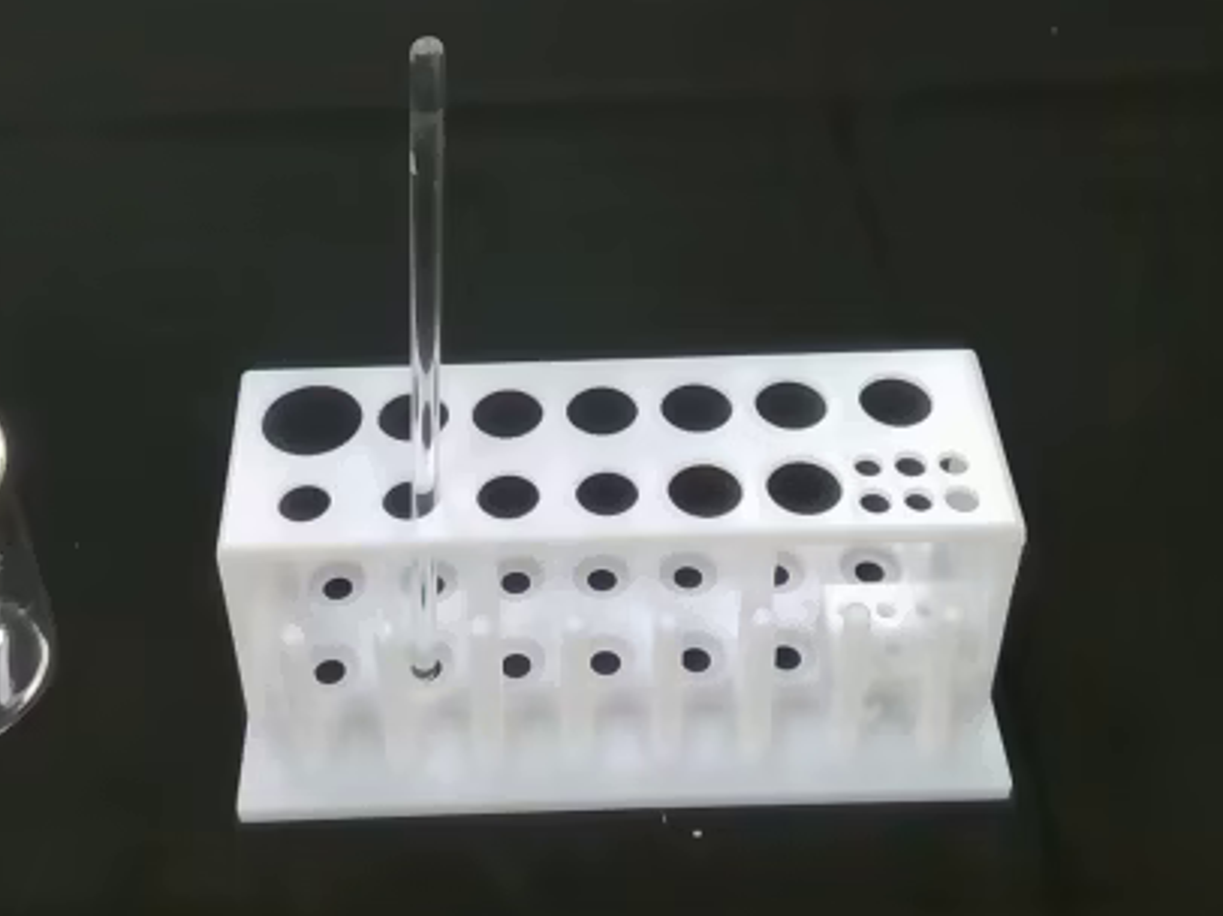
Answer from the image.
**Tell me how long the white test tube rack is, end to end.
1: 22.7cm
2: 40.4cm**
1

**Does the white test tube rack surpass 30cm in width?
1: No
2: Yes**
1

**depth of the white test tube rack
1: 110.1cm
2: 53.9cm
3: 26.4cm**
2

